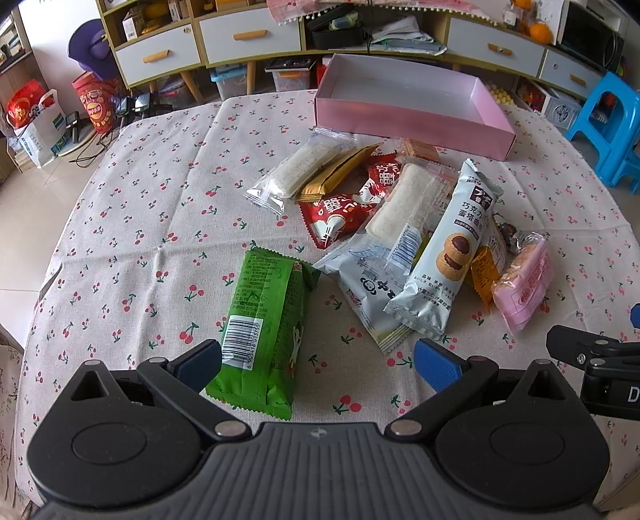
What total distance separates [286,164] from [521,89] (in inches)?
61.76

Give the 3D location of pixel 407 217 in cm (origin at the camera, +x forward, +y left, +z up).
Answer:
(21.4, -6.8, 4.1)

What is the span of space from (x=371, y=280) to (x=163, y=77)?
1.271 metres

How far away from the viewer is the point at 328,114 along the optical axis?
1.042 ft

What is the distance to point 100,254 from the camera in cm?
26.3

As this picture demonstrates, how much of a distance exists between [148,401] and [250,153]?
30.5 cm

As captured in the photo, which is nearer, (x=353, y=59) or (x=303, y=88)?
(x=353, y=59)

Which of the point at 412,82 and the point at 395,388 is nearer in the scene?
the point at 395,388

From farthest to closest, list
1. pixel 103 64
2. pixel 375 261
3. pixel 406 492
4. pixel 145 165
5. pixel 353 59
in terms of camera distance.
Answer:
pixel 103 64 → pixel 353 59 → pixel 145 165 → pixel 375 261 → pixel 406 492

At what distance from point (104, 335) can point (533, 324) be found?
0.373 metres

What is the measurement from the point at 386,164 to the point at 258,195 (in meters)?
0.129

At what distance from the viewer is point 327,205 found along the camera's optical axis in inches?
9.43

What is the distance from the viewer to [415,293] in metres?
0.193

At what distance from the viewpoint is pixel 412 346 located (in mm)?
199

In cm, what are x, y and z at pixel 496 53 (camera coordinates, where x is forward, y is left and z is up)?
(77.9, -71.8, 87.4)

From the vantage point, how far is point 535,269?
0.193m

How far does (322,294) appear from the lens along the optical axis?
0.731 ft

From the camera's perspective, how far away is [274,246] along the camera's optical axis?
24.9cm

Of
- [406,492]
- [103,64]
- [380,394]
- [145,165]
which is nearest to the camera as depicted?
[406,492]

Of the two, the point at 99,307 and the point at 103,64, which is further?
the point at 103,64

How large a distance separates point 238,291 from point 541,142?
1.599 feet

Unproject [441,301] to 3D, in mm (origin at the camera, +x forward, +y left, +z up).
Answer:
(193, -86, -21)

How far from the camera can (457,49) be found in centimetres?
81.2
